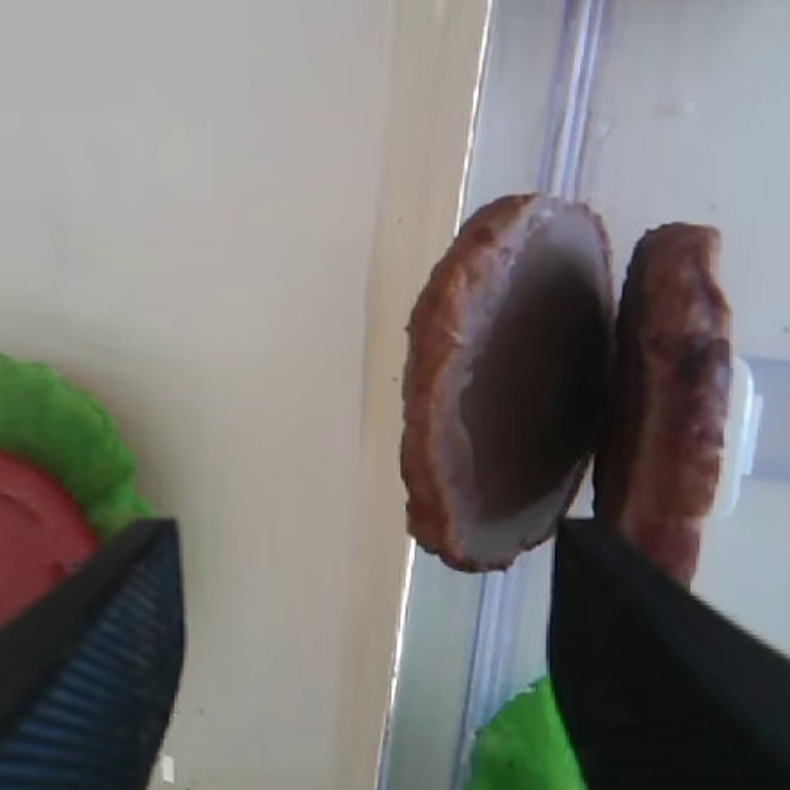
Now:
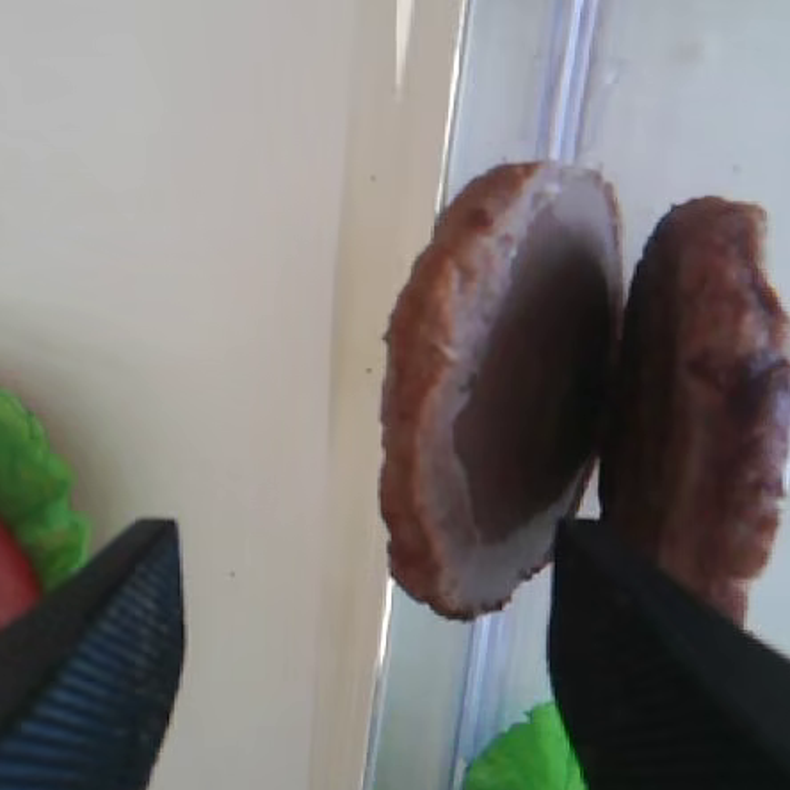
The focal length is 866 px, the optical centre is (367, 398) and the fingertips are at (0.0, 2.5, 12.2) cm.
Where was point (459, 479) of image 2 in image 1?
[465, 444]
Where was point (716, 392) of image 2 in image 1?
[668, 364]
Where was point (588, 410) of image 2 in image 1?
[581, 410]
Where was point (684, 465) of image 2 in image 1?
[645, 425]
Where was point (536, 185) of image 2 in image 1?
[532, 211]
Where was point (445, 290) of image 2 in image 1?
[455, 288]
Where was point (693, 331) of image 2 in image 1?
[653, 321]
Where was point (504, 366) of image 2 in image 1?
[504, 353]
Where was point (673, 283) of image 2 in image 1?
[641, 287]
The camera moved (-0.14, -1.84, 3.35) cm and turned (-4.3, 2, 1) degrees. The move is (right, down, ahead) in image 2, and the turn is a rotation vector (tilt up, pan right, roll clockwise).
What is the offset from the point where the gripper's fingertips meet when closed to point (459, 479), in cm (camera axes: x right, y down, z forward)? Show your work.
In image 1: (465, 444)
Lens distortion: small
With the camera's turn undone = (465, 444) rotated by (4.3, -2, -1) degrees = (435, 377)
Parallax in y = 377 - 479 = -102 px
Pixels from centre = 377 - 398 = -21 px
Depth = (focal length * move down - pixels from centre * move ahead) / parallax = (866 * (-1.84) - (-21) * 3.35) / (-102) = (-1593.44 - (-70.35)) / (-102) = -1523.09 / (-102) = 14.9 cm
Right of the camera = (x - centre x) * depth / focal length = (459 - 367) * 14.9 / 866 = 1.6 cm
Down from the camera = (y - centre y) * depth / focal length = (479 - 398) * 14.9 / 866 = 1.4 cm
Offset = (right, down, depth) - fingertips = (1.6, 1.4, 14.9) - (0.0, 2.5, 12.2) = (1.6, -1.1, 2.7) cm
Between the fingers? no
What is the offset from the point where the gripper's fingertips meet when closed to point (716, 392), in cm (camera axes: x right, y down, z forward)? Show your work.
In image 1: (668, 364)
Lens distortion: small
With the camera's turn undone = (668, 364) rotated by (4.3, -2, -1) degrees = (635, 294)
Parallax in y = 294 - 392 = -98 px
Pixels from centre = 294 - 398 = -104 px
Depth = (focal length * move down - pixels from centre * move ahead) / parallax = (866 * (-1.84) - (-104) * 3.35) / (-98) = (-1593.44 - (-348.4)) / (-98) = -1245.04 / (-98) = 12.7 cm
Right of the camera = (x - centre x) * depth / focal length = (716 - 367) * 12.7 / 866 = 5.1 cm
Down from the camera = (y - centre y) * depth / focal length = (392 - 398) * 12.7 / 866 = -0.1 cm
Offset = (right, down, depth) - fingertips = (5.1, -0.1, 12.7) - (0.0, 2.5, 12.2) = (5.1, -2.6, 0.5) cm
Between the fingers? no
